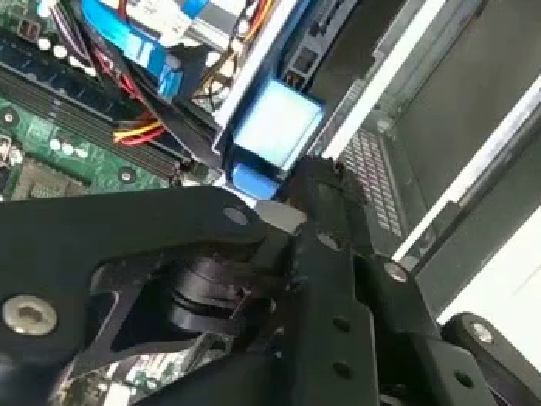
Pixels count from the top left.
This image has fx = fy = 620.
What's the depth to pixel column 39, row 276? 76 millimetres
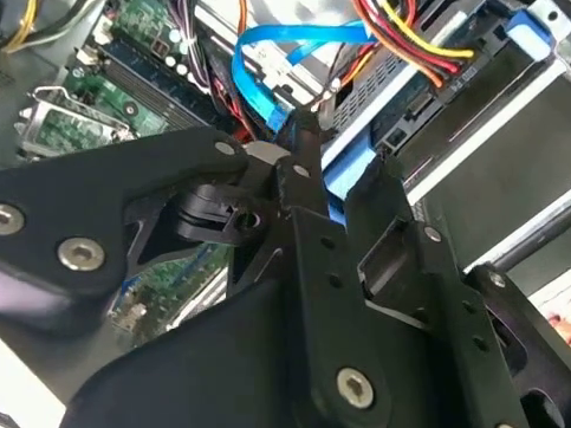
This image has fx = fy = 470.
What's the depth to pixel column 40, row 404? 64 millimetres
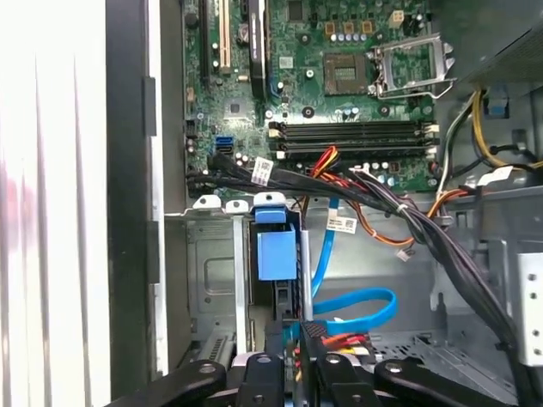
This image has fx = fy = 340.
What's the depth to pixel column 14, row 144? 347 millimetres
